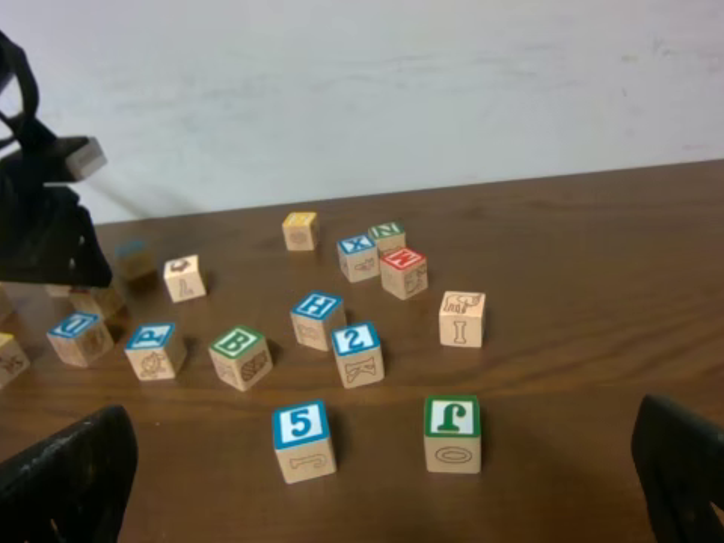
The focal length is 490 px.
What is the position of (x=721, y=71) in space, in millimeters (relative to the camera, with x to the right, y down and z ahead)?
(414, -230, 545)

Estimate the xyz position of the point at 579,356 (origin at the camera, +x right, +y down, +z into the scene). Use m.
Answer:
(0.152, 0.059, 0.336)

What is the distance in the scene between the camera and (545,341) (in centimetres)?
35.4

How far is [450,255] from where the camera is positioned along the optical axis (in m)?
0.473

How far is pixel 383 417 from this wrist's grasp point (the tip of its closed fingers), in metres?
0.226

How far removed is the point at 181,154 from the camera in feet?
1.972

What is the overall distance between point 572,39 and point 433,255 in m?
0.297

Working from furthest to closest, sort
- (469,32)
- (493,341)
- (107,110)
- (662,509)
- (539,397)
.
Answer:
1. (107,110)
2. (469,32)
3. (493,341)
4. (539,397)
5. (662,509)

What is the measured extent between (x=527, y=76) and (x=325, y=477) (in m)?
0.484

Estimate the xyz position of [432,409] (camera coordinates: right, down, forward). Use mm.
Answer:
(39, 77, 274)

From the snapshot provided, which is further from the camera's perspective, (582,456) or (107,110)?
(107,110)

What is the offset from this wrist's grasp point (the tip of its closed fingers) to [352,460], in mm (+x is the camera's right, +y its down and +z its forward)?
(-8, 77, 193)

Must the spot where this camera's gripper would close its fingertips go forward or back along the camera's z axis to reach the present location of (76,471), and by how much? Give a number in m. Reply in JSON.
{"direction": "back", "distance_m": 0.018}

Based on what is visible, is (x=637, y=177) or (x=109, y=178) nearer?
(x=637, y=177)

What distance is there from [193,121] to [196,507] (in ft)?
1.466

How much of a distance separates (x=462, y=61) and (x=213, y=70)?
0.916 ft

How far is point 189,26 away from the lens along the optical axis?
20.80 inches

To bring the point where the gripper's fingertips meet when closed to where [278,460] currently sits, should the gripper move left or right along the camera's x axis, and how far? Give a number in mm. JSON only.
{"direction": "left", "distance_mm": 48}

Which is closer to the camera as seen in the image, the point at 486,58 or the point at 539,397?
the point at 539,397

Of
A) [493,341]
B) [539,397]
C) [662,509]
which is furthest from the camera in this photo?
[493,341]

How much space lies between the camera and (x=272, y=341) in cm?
39.3

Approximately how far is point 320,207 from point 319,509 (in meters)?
0.404

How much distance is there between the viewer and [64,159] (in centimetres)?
37.9

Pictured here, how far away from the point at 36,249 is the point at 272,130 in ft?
0.990

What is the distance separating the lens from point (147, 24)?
1.732 feet

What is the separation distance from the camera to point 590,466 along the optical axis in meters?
0.264

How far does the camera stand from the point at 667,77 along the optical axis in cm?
54.9
